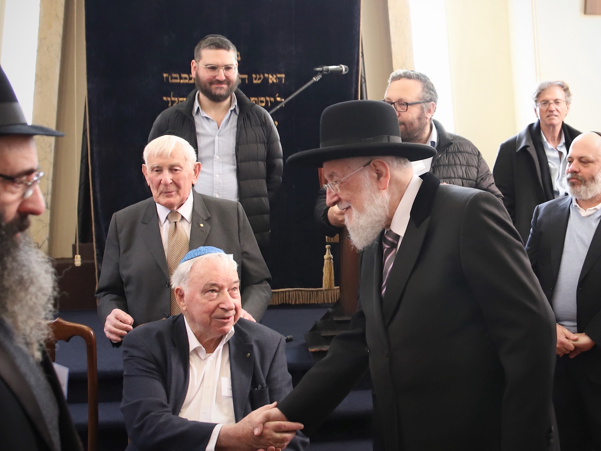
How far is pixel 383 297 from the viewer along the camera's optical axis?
1.82m

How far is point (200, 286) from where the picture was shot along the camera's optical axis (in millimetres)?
2315

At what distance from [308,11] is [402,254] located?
350cm

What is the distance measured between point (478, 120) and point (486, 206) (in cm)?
343

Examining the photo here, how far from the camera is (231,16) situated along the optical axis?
15.8 ft

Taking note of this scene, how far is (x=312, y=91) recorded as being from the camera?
4.88m

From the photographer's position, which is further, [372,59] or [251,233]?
[372,59]

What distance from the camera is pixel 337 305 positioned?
13.3 ft

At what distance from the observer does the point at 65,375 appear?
1362 millimetres

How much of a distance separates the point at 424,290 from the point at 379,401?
0.38 metres

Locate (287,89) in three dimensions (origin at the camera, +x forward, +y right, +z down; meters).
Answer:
(4.88, -0.10, -1.07)

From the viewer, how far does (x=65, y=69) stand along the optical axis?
17.0 feet

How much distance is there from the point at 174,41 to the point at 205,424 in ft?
11.4

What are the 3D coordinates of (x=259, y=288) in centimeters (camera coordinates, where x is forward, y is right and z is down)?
(291, -19, 29)

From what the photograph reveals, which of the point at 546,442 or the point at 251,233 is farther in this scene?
the point at 251,233

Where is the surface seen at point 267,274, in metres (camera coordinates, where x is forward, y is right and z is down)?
(2.97, -0.16, 0.23)

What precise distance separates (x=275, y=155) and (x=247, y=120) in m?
0.27

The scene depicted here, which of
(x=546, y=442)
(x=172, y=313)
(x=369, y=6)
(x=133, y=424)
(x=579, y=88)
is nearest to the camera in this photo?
(x=546, y=442)

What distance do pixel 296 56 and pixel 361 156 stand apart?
319cm

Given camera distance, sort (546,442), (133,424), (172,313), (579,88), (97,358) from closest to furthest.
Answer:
(546,442)
(133,424)
(172,313)
(97,358)
(579,88)

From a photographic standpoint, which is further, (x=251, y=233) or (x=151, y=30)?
(x=151, y=30)

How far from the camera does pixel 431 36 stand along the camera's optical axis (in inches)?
196

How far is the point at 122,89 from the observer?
4.81 metres
